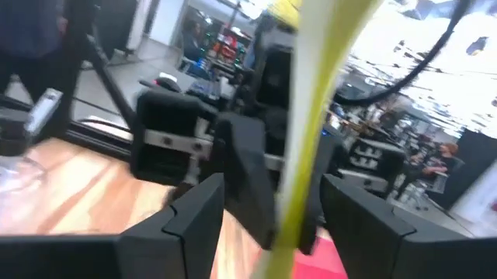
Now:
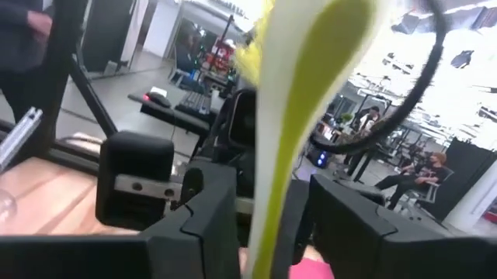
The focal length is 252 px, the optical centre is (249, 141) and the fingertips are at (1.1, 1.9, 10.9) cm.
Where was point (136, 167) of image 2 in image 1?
[166, 121]
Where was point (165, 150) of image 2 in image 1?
[194, 106]
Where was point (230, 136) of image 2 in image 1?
[256, 94]
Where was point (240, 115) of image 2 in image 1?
[266, 74]
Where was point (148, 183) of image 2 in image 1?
[177, 138]
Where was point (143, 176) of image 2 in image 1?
[172, 132]
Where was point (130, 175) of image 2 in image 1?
[160, 131]
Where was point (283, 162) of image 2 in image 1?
[319, 93]
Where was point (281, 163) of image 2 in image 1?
[317, 94]
